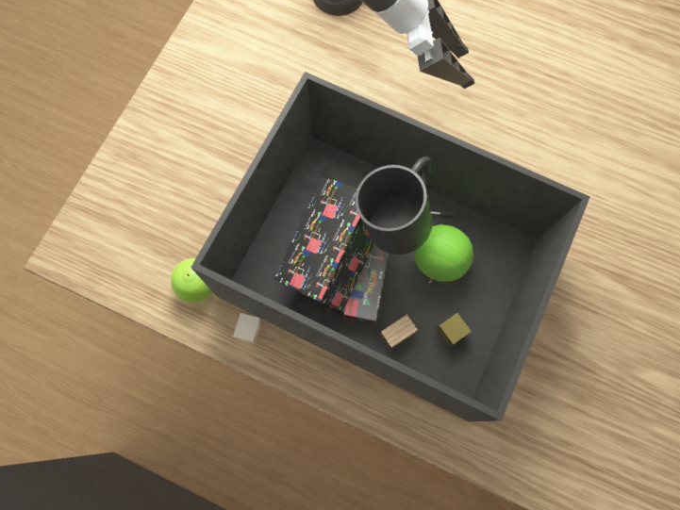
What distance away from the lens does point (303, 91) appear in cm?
79.1

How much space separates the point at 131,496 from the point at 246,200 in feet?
2.846

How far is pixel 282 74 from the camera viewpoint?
97.5 cm

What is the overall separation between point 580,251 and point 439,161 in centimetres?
26.9

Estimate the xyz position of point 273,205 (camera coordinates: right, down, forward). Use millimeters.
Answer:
(-101, -77, 909)

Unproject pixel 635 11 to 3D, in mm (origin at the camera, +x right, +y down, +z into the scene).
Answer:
(508, -419, 1018)

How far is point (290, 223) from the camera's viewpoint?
901mm

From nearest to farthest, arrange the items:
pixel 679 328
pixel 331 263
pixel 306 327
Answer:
pixel 306 327 < pixel 331 263 < pixel 679 328

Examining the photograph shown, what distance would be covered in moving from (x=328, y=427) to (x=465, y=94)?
41.62 inches

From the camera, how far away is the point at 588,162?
36.96 inches

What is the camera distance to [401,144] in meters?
0.828

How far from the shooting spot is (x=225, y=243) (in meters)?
0.770

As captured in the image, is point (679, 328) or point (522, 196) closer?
point (522, 196)

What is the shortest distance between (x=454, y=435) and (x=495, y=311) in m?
0.186

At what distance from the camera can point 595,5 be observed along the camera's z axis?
102.1cm

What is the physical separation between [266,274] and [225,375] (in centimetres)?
91.9

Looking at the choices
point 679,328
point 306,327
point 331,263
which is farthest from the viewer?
point 679,328

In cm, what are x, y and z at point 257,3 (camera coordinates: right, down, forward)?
(-14.1, -43.2, 101.3)

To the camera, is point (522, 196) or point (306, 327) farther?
point (522, 196)

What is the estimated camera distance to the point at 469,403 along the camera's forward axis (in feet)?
2.196

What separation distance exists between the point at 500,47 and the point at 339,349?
1.938ft

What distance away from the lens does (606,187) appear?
36.52 inches
